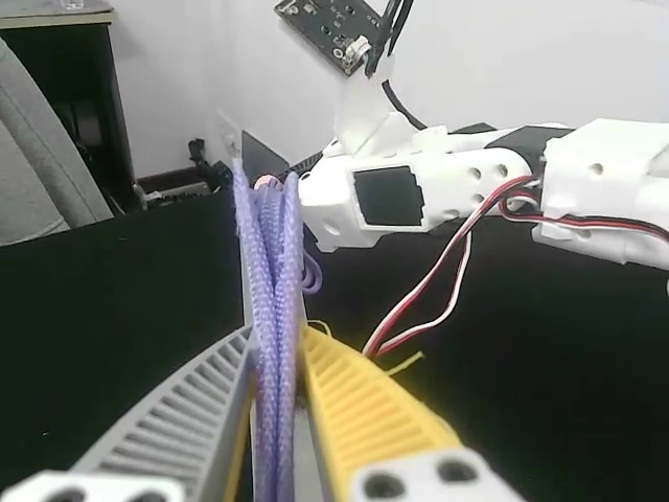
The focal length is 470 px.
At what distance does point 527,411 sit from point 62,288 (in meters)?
0.461

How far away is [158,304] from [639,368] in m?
0.457

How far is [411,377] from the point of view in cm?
40.9

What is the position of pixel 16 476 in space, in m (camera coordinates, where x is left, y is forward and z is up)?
(0.206, 0.318, -0.156)

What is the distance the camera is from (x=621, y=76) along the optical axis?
588 mm

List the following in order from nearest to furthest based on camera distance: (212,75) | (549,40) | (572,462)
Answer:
1. (572,462)
2. (549,40)
3. (212,75)

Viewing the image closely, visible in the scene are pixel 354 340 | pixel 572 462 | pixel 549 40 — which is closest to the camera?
pixel 572 462

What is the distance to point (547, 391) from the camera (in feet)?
1.318

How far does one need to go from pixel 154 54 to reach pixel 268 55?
0.457 m

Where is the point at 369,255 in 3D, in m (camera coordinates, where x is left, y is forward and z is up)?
(-0.057, 0.578, -0.014)

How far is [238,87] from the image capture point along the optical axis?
142.2 cm

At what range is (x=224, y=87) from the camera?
1492 millimetres

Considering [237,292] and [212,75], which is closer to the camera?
[237,292]

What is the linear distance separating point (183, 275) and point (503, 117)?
527mm

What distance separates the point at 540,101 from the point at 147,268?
0.572 metres

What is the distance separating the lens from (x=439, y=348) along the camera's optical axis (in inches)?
17.41

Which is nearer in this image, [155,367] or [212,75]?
[155,367]

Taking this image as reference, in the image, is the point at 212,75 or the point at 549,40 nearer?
the point at 549,40

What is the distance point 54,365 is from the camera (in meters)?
0.408

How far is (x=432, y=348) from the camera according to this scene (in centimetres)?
44.2

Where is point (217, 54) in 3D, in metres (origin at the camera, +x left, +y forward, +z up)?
(0.321, 1.459, 0.579)

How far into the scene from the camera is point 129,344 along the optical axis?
0.433 m

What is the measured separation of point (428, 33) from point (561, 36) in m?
0.233
